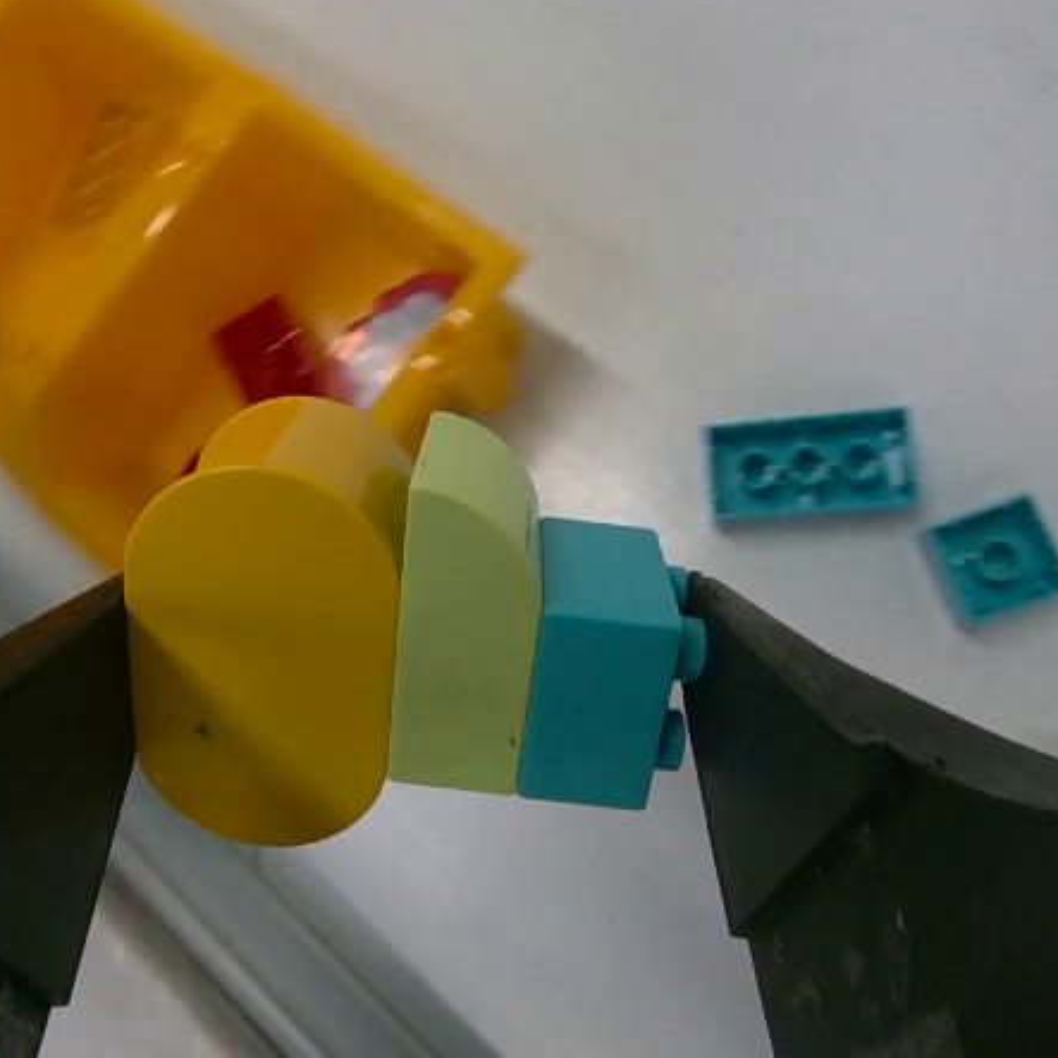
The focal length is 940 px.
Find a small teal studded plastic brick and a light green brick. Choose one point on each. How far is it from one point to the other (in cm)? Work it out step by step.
Small teal studded plastic brick: pixel (994, 557), depth ≈ 28.5 cm
Light green brick: pixel (469, 605), depth ≈ 12.5 cm
Gap across the image ≈ 16.4 cm
Depth gap = 28.5 - 12.5 = 16.0 cm
Distance = √(gap across the image² + depth gap²) = √(16.4² + 16.0²) = 22.9 cm
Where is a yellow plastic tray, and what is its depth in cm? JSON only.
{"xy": [29, 175], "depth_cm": 39.9}
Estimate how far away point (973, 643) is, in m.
0.30
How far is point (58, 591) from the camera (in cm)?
39.4
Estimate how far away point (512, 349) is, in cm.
34.1
